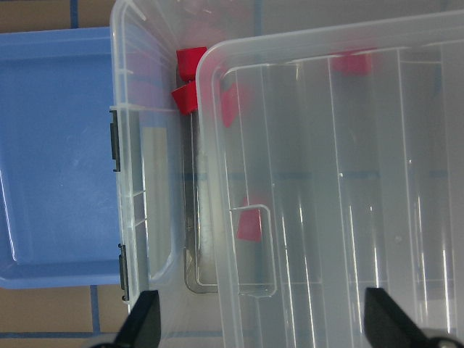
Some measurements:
**What is the separation between the fingertips and the blue tray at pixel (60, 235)? Round it.**
approximately 16 inches

